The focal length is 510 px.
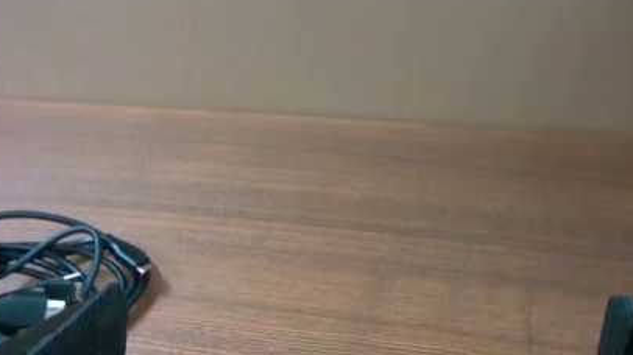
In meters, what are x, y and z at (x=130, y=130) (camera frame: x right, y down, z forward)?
(-0.222, -0.058, 0.631)

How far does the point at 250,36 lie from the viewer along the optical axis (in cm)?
61.6

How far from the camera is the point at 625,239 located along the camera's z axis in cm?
40.0

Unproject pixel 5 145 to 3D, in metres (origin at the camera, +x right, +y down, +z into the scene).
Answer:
(-0.349, -0.038, 0.606)

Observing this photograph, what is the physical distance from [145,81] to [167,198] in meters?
0.251

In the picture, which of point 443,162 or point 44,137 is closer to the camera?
point 443,162

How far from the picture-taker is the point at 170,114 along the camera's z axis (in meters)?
0.664

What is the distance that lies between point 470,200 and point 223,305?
0.778ft

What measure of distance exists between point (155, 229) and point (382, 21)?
33.1 cm

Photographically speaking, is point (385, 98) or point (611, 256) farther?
point (385, 98)

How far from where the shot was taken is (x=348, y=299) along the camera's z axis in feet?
1.194

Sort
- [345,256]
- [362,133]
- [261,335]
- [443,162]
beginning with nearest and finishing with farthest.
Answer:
[261,335], [345,256], [443,162], [362,133]

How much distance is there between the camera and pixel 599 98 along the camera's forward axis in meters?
0.554

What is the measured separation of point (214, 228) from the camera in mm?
446

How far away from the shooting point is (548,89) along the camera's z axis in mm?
563

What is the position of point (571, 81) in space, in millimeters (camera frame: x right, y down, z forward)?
(296, -110, 552)

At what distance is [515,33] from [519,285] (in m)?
0.310

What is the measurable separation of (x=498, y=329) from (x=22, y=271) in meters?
0.333

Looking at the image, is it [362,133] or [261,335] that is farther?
[362,133]

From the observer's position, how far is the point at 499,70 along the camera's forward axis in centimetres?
56.6

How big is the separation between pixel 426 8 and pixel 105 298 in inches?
20.76

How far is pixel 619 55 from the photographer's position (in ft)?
1.721

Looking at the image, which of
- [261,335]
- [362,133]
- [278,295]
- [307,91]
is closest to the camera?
[261,335]
